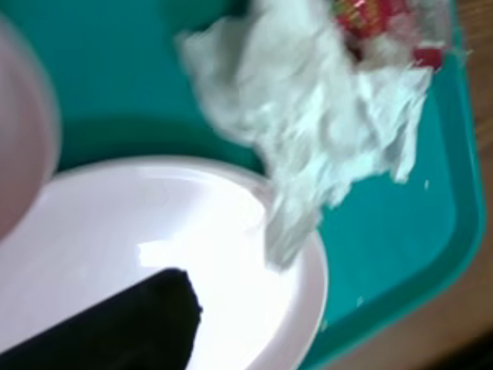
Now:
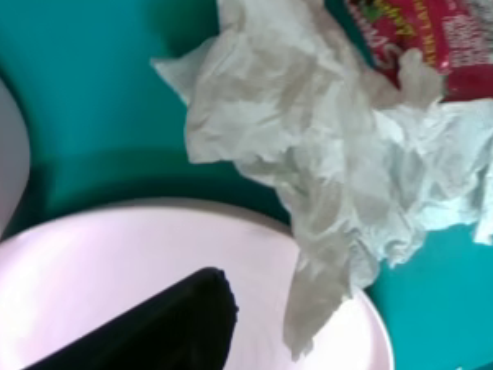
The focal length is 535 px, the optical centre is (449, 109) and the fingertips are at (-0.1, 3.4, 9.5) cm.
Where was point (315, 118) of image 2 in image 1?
[319, 78]
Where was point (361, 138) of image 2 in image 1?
[342, 96]
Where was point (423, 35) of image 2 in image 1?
[374, 25]
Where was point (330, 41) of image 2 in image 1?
[328, 25]
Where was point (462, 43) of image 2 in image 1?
[402, 32]
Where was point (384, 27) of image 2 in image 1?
[344, 18]
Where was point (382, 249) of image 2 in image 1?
[326, 193]
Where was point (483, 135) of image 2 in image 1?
[404, 99]
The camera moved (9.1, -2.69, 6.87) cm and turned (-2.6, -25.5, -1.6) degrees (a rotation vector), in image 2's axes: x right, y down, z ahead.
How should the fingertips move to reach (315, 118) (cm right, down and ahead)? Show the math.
In image 1: (319, 78)
Lens distortion: small
With the camera's turn undone = (319, 78) rotated by (2.6, 25.5, 1.6) degrees = (562, 53)
Shift in x = 562 - 315 = 247 px
Pixels from centre = 562 - 449 = 113 px
Depth = (focal length * move right - pixels from centre * move ahead) / shift = (535 * 9.1 - 113 * 6.87) / 247 = (4868.5 - 776.31) / 247 = 4092.19 / 247 = 16.6 cm
Right of the camera = (x - centre x) * depth / focal length = (315 - 449) * 16.6 / 535 = -4.2 cm
Down from the camera = (y - centre y) * depth / focal length = (118 - 109) * 16.6 / 535 = 0.3 cm
From the fingertips = (right, down, depth) - fingertips = (-4.2, 0.3, 16.6) - (-0.1, 3.4, 9.5) = (-4.1, -3.1, 7.1) cm
Between the fingers? no
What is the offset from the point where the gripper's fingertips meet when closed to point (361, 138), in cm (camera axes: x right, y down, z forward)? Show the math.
In image 1: (342, 96)
Lens distortion: small
With the camera's turn undone = (342, 96) rotated by (2.6, 25.5, 1.6) degrees = (585, 71)
Shift in x = 585 - 361 = 224 px
Pixels from centre = 585 - 449 = 136 px
Depth = (focal length * move right - pixels from centre * move ahead) / shift = (535 * 9.1 - 136 * 6.87) / 224 = (4868.5 - 934.32) / 224 = 3934.18 / 224 = 17.6 cm
Right of the camera = (x - centre x) * depth / focal length = (361 - 449) * 17.6 / 535 = -2.9 cm
Down from the camera = (y - centre y) * depth / focal length = (138 - 109) * 17.6 / 535 = 1.0 cm
From the fingertips = (right, down, depth) - fingertips = (-2.9, 1.0, 17.6) - (-0.1, 3.4, 9.5) = (-2.8, -2.4, 8.1) cm
Between the fingers? no
